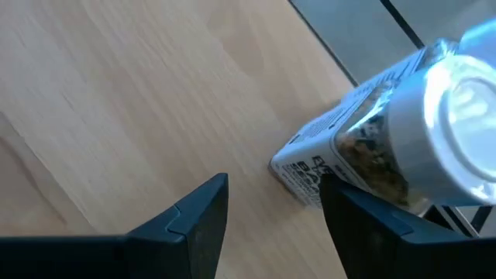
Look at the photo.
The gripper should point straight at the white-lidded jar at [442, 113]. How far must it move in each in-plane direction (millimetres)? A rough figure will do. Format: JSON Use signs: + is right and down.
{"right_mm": 44, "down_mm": -38}
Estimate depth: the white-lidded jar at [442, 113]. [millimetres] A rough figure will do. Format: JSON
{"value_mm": 71}
